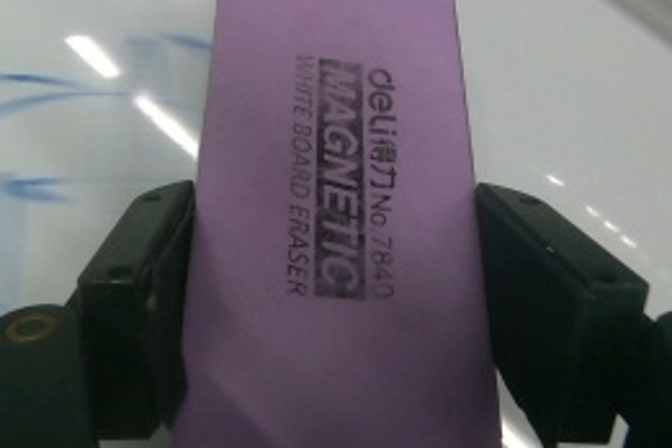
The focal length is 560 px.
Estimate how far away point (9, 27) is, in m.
0.129
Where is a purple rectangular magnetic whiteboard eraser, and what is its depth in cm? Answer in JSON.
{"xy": [341, 408], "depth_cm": 7.7}
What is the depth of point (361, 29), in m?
0.094
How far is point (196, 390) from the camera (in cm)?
7.7
